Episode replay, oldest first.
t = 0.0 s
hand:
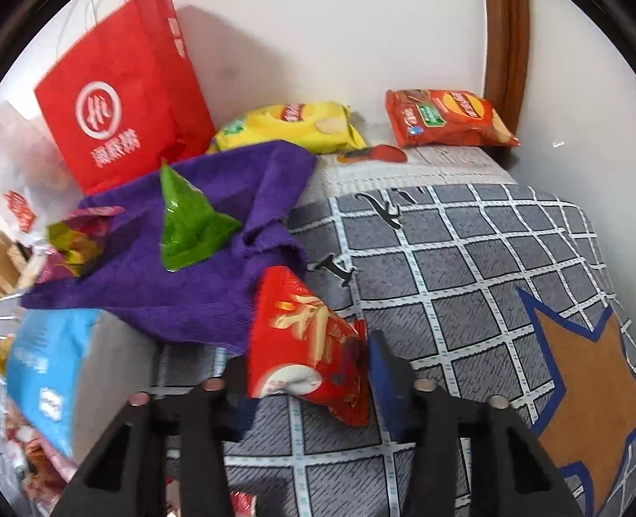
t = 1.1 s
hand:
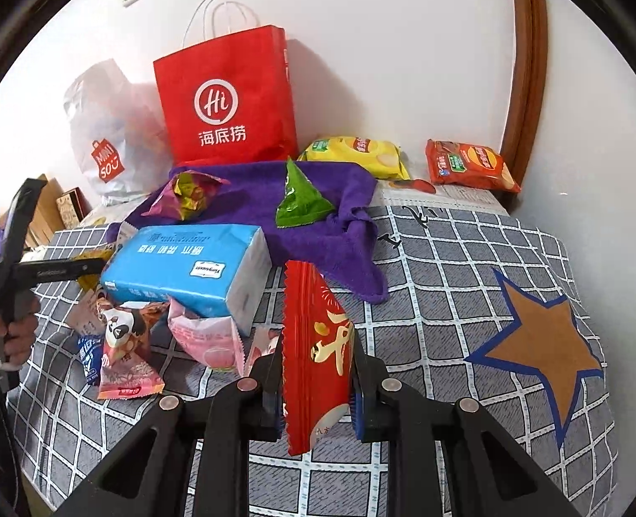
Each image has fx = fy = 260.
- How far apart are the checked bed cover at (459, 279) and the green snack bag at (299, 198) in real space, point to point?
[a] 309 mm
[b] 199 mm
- b
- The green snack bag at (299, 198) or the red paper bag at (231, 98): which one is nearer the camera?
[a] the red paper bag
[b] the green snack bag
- b
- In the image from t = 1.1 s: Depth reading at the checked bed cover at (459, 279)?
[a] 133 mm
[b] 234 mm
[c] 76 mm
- b
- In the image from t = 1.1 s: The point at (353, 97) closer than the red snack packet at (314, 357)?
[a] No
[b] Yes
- a
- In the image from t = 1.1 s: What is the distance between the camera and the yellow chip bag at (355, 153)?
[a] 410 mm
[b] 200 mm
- a
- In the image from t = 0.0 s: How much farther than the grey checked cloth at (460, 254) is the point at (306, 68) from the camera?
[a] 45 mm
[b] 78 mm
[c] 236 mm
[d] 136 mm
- d
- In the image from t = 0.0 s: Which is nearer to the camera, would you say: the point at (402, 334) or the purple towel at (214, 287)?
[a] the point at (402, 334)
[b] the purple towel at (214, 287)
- a
